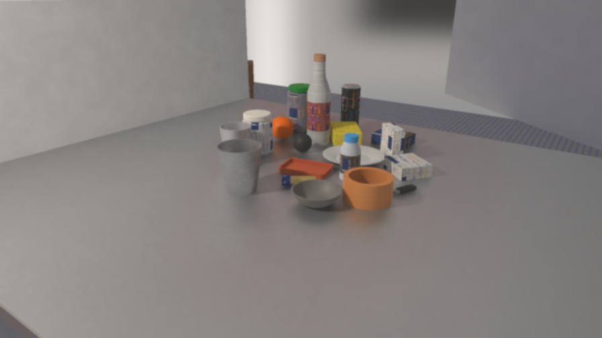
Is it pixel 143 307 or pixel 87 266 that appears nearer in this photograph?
pixel 143 307

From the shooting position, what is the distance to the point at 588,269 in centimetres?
63.9

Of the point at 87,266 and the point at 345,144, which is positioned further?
the point at 345,144

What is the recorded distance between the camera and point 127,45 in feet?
4.029

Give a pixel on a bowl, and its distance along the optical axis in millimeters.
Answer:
[316,192], 865 millimeters

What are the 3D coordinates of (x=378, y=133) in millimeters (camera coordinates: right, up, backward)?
(205, 95, -1166)

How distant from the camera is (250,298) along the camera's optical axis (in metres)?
0.573

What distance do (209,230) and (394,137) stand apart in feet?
1.608

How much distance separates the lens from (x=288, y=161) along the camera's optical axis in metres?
1.021

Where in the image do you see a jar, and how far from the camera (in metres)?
[297, 106], 1.226 metres

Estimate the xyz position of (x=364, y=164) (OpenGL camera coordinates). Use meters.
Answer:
(0.143, 0.010, -0.991)

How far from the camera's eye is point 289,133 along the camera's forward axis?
1186 millimetres

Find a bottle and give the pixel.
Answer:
[318,104]

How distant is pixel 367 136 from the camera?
123.6 cm

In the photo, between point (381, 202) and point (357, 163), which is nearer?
point (381, 202)

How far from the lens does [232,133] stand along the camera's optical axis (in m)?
0.957

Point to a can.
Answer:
(350, 102)

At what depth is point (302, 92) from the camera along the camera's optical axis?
1.217 metres

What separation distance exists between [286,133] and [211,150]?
0.205m

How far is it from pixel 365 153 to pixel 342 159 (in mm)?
172

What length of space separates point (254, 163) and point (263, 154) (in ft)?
0.758
